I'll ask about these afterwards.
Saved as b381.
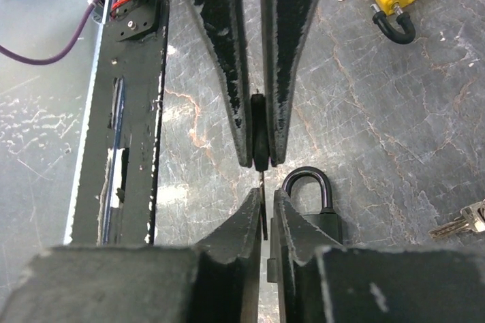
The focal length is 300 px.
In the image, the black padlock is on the right.
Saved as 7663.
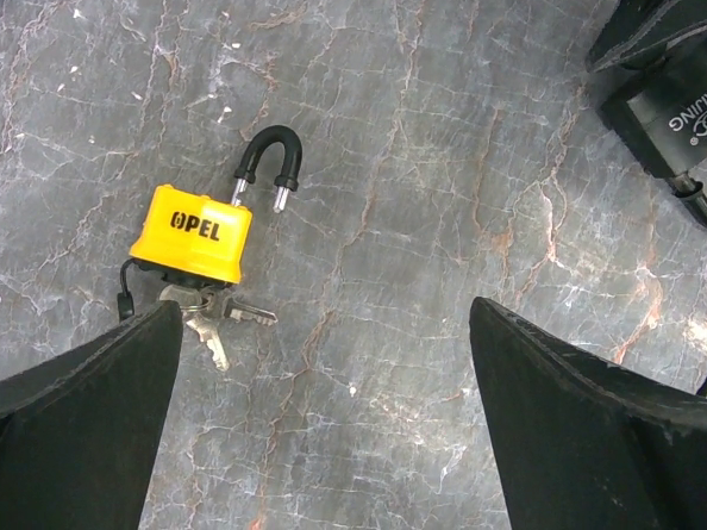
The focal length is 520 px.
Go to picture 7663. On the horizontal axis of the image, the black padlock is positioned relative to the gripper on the right.
